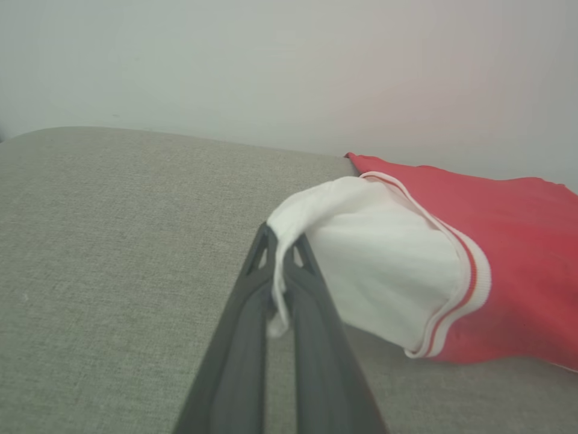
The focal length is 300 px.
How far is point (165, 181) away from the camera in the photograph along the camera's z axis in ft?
0.954

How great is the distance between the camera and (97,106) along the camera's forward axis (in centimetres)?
53.9

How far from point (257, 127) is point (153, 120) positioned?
0.652 feet

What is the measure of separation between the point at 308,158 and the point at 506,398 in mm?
295

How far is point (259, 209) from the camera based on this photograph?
27.2cm

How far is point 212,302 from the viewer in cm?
19.2

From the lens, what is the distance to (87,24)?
45.1cm

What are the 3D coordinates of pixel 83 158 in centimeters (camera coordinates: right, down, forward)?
(-22.1, -6.3, 31.3)

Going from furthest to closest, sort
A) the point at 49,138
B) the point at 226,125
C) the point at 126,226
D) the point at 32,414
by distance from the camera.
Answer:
the point at 226,125 → the point at 49,138 → the point at 126,226 → the point at 32,414

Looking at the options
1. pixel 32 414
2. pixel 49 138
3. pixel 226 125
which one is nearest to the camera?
pixel 32 414

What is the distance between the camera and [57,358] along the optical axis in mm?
158

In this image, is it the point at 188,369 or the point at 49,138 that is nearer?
the point at 188,369

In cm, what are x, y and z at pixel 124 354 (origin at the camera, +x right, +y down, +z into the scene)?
(-9.0, 7.6, 16.3)

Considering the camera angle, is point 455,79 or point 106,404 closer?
point 106,404

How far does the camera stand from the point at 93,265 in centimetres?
20.5

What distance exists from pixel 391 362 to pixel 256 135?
468mm

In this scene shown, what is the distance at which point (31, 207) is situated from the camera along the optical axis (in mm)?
243

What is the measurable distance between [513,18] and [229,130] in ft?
1.627

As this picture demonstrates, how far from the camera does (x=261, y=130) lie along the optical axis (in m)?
0.550

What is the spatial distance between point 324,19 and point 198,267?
421 millimetres

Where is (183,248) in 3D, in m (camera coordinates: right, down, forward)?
(-0.080, 0.024, 0.225)

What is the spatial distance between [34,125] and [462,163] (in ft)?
2.809

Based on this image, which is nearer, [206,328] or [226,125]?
[206,328]
